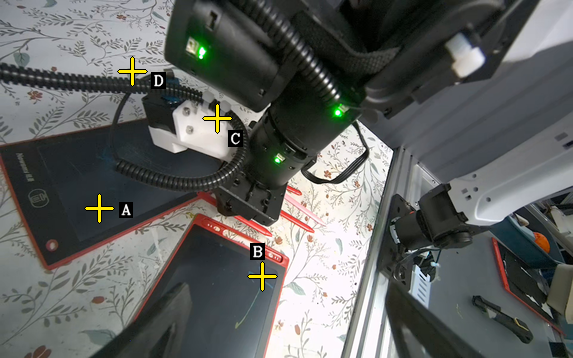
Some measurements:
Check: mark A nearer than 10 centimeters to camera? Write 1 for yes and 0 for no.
0
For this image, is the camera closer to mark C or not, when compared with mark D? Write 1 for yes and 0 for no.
1
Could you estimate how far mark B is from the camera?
26.7 centimeters.
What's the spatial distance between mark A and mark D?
22.9 centimeters.
